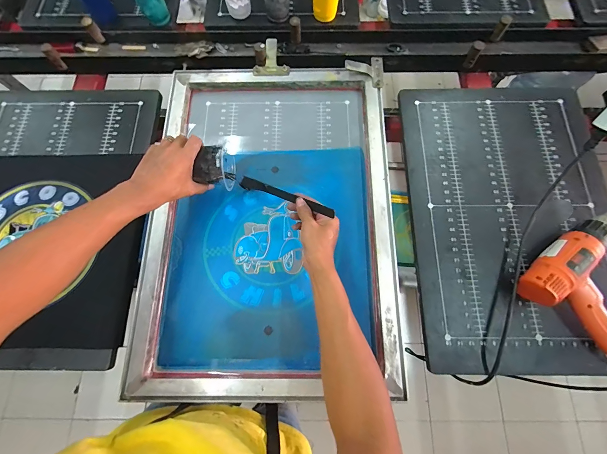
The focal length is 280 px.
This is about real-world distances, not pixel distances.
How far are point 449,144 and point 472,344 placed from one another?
408 mm

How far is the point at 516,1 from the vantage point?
2.430 ft

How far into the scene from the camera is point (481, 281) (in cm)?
53.7

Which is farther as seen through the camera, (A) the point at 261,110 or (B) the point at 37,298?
(A) the point at 261,110

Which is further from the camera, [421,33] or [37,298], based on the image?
[421,33]

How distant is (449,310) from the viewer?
51.6 centimetres

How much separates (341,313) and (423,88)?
56.9 cm

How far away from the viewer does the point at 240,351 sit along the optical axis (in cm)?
50.5

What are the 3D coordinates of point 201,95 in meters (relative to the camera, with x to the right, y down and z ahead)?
(-0.240, -0.309, 0.660)

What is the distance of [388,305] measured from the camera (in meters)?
0.494

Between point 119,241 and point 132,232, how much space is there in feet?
0.113

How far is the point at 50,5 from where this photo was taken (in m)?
0.782

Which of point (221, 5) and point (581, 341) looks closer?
point (581, 341)

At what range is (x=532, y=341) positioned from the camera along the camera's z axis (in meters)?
0.504

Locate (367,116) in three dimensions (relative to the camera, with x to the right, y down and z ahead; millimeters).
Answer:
(139, -240, 614)

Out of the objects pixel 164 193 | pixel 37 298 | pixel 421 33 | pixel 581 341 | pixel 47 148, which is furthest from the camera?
pixel 421 33

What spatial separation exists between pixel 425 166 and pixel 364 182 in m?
0.140

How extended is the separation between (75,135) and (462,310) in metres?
0.904

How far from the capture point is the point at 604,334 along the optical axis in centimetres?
46.4

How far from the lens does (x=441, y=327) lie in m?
0.510

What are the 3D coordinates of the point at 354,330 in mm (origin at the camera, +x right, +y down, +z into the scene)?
(72, 145, 394)

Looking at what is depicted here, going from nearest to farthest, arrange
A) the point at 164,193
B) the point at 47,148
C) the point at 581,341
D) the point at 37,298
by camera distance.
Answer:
1. the point at 37,298
2. the point at 164,193
3. the point at 581,341
4. the point at 47,148

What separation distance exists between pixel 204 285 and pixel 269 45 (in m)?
0.553
